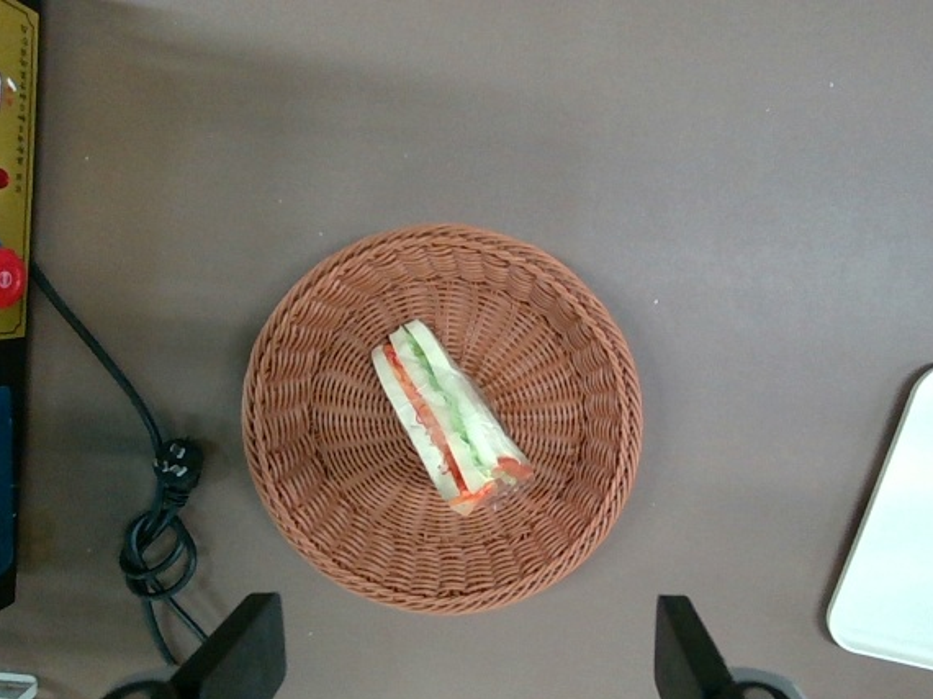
[INFO] the reddish-brown wicker basket at column 344, row 487 side relative to gripper (left/right): left
[INFO] forward gap from fingertips along the gripper's axis to the sandwich at column 475, row 465 (millimetres): 240
